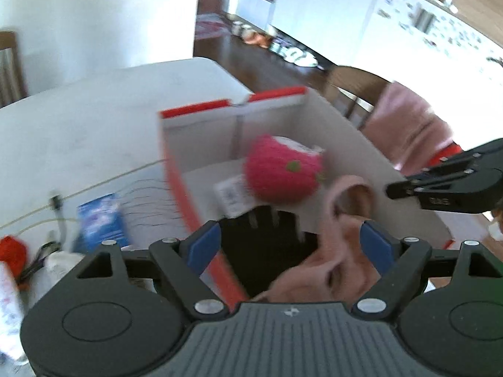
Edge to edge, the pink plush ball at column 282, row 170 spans 9.1cm.
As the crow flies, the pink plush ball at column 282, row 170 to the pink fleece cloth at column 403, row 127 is 43.5cm.
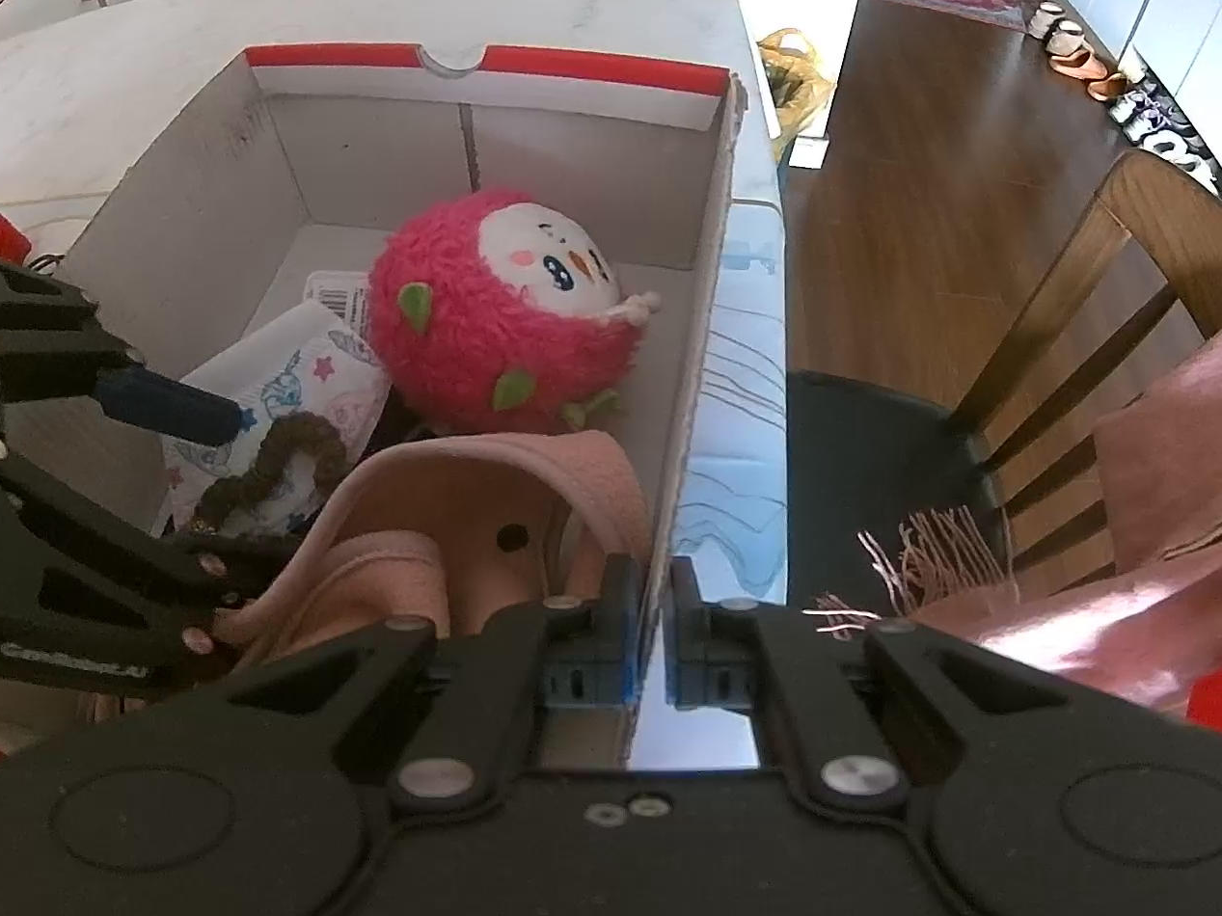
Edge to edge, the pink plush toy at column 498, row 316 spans 8.9cm.
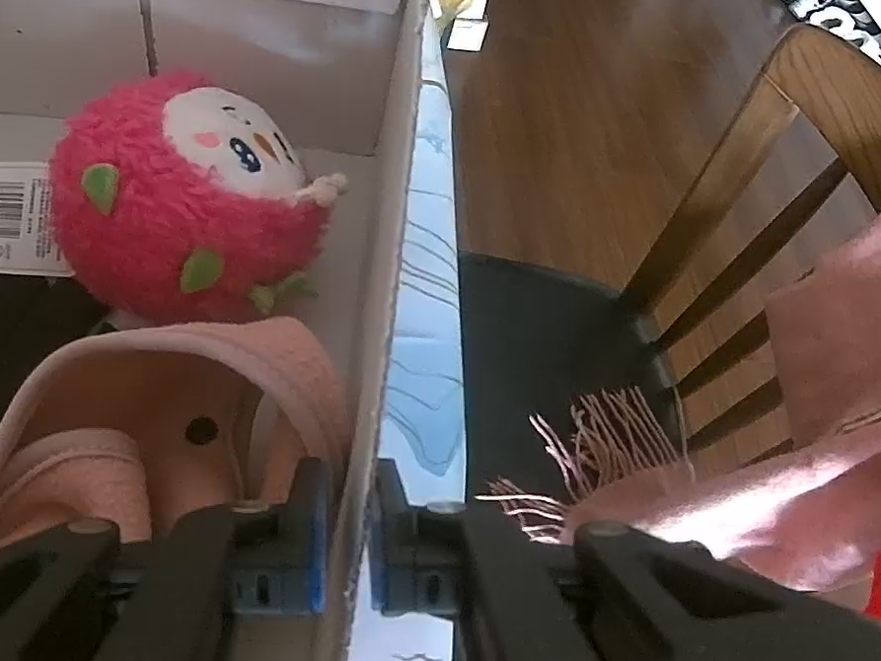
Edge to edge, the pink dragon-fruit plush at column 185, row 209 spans 9.1cm.
